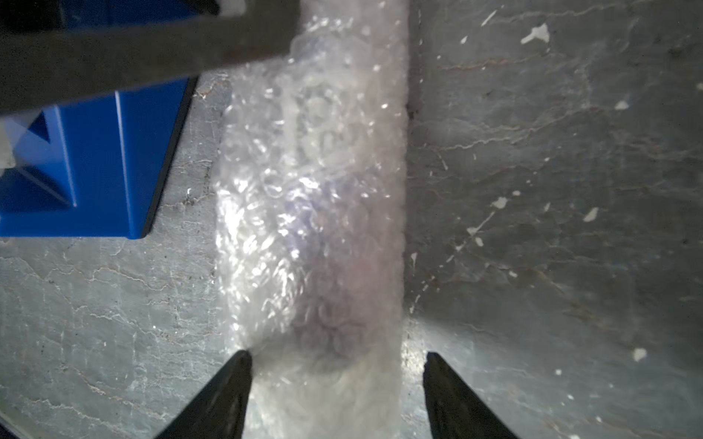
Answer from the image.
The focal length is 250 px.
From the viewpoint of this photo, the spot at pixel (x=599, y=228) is 11.8 cm away.
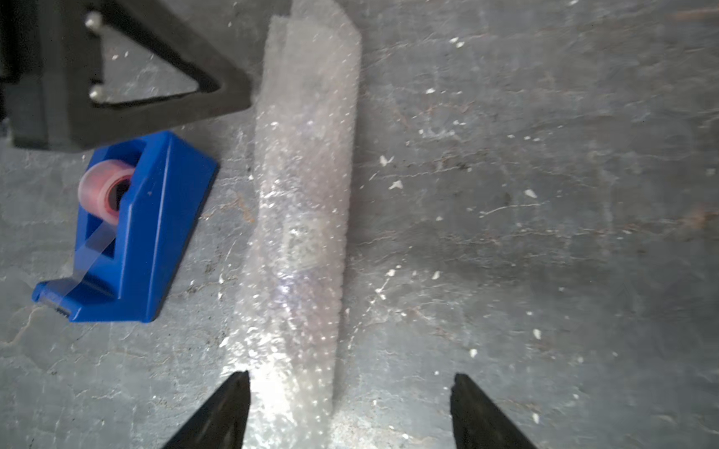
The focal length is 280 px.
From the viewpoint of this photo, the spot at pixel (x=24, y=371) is 25.9 cm away.
